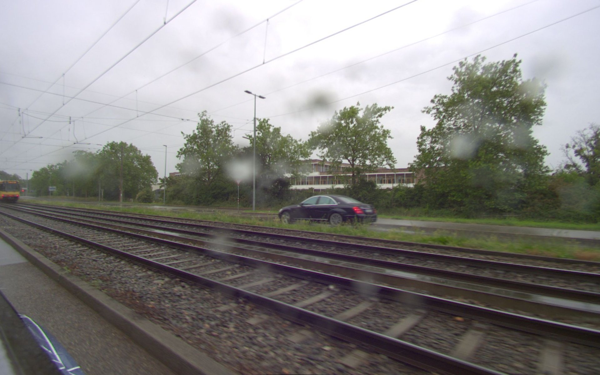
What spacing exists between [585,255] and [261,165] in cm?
3622

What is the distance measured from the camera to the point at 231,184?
4996 cm

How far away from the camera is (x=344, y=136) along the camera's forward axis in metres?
31.6

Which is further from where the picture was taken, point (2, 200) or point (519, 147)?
point (2, 200)

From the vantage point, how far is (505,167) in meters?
24.8

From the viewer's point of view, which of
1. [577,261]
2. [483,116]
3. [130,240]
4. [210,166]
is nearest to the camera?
[577,261]

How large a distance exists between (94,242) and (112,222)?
7397 millimetres

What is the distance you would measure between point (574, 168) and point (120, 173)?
7907 centimetres

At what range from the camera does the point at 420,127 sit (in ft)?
101

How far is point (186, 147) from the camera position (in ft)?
154

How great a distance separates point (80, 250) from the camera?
8.68 meters

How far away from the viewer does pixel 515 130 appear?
86.9ft

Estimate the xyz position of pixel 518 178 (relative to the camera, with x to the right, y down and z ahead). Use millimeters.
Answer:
(18233, -621, 25505)

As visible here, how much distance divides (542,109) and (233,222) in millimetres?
27180

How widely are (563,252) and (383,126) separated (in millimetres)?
28735

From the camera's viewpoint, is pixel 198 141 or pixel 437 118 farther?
pixel 198 141

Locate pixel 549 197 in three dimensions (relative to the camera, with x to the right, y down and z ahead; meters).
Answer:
(20.24, 0.83, 24.83)

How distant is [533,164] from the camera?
84.5 ft

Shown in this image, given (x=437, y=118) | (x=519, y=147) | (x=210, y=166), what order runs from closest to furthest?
(x=519, y=147)
(x=437, y=118)
(x=210, y=166)

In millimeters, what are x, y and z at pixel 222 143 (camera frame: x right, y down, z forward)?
(-11153, -6456, 48073)

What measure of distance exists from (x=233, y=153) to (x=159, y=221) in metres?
25.9

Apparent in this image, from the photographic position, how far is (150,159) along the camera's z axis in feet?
255

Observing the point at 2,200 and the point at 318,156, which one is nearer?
the point at 318,156
